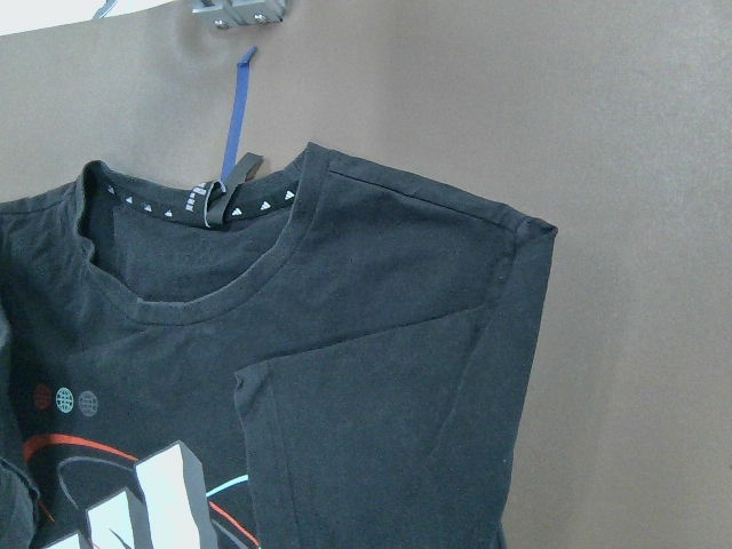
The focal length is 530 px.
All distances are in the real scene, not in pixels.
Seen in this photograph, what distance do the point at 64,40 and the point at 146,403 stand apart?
0.33 m

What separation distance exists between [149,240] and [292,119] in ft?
0.43

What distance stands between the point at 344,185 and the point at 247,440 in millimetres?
164

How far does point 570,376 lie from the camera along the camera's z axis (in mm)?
267

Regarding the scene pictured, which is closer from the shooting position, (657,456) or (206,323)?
(657,456)

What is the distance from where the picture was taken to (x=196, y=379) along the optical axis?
1.114 ft

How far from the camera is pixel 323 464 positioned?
298 mm

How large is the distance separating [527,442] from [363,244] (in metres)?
0.14

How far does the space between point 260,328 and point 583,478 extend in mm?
198

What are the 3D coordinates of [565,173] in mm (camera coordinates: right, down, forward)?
(107, -54, 286)

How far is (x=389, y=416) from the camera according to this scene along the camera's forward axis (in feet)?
0.95

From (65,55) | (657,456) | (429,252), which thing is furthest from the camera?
(65,55)

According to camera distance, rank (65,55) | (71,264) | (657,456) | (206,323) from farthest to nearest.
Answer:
(65,55) > (71,264) > (206,323) > (657,456)

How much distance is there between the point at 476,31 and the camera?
12.59 inches

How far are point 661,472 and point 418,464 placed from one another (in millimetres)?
116

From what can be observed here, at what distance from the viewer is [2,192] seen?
1.478 feet

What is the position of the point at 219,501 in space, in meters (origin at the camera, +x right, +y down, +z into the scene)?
(-0.090, 0.138, 0.319)

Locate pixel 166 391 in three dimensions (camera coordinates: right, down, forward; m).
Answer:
(-0.131, 0.078, 0.345)

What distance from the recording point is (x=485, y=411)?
0.27 m

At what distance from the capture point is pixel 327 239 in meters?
0.33

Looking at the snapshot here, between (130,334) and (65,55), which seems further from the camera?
(65,55)

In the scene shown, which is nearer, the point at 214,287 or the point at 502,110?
the point at 502,110

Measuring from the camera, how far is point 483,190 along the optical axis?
0.30 metres
